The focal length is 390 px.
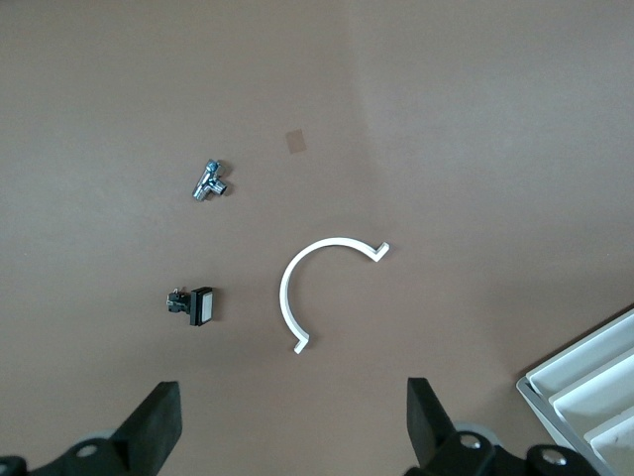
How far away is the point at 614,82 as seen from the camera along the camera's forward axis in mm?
494

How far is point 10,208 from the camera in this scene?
559 mm

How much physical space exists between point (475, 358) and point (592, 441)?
0.17 metres

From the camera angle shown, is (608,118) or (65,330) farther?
(65,330)

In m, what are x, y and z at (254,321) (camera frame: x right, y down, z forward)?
(-0.096, 0.115, 0.556)

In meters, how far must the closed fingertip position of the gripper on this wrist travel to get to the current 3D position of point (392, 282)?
0.39

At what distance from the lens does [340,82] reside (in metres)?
0.51

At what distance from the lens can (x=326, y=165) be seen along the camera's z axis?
20.70 inches

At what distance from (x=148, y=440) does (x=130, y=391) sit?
1.762 ft

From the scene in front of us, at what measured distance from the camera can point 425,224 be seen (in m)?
0.53

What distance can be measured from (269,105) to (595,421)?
1.850ft

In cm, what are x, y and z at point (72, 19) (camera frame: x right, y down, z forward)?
(-34.2, -30.8, 52.7)

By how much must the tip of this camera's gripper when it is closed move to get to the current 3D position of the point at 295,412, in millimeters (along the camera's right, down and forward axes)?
(-26, 189, 402)

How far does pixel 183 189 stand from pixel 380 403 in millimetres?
418

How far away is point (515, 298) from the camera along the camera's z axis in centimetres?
53.1

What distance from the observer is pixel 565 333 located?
1.744 ft

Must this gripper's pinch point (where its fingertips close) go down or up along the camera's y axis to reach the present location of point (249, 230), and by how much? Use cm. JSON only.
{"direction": "up", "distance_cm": 7.9}

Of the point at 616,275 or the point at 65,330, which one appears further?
the point at 65,330

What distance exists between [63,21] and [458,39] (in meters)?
0.54

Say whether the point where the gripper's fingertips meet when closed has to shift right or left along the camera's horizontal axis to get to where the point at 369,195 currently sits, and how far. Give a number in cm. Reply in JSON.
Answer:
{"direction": "right", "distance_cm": 7.8}

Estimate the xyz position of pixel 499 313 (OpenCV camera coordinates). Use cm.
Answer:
(25.1, 10.0, 53.4)

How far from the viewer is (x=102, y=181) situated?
0.55 m

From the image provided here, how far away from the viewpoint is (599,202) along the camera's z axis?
1.674 feet

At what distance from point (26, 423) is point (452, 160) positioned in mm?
752

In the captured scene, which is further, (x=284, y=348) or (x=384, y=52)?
(x=284, y=348)
